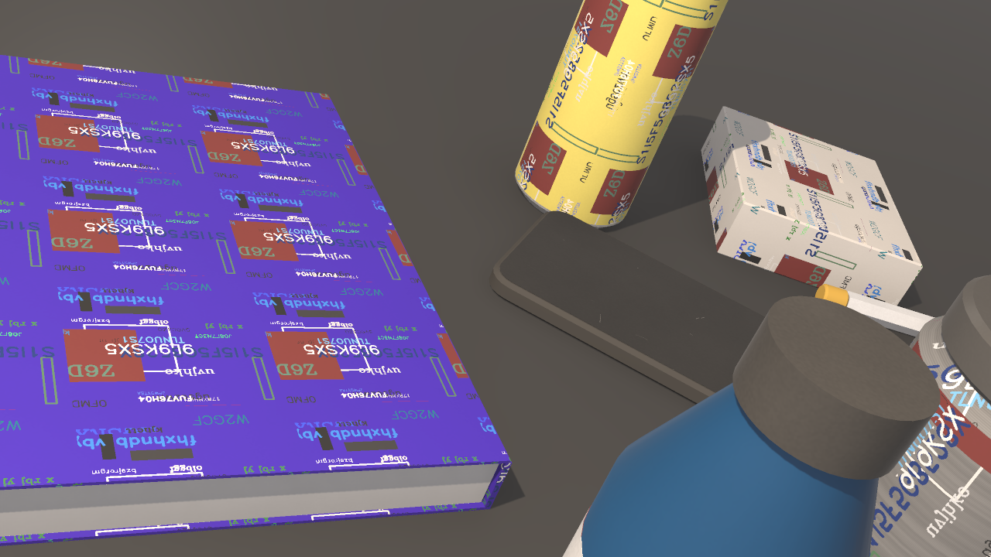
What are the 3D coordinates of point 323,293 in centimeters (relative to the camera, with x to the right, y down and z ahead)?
(-5.4, 0.5, 34.4)

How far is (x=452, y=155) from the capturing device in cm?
49.1

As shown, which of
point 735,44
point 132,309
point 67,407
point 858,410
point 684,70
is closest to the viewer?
point 858,410

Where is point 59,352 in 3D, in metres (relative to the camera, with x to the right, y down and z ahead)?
(-0.113, 0.019, 0.287)

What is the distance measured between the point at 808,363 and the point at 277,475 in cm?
15.4

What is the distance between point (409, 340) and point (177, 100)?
0.143 meters

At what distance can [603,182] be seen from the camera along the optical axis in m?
0.459

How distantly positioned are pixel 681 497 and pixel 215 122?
276mm

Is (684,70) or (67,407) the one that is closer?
(67,407)

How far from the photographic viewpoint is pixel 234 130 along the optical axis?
40.6cm

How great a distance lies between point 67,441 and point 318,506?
0.221ft

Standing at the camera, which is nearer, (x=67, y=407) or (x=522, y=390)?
(x=67, y=407)

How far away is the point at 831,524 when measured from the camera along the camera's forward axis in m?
0.177

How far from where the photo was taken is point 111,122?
382 mm

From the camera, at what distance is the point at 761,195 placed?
496mm

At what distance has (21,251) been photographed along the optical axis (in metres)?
0.313

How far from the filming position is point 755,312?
0.451 meters

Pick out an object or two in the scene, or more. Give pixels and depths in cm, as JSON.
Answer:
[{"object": "box", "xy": [804, 209], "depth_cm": 50.0}]
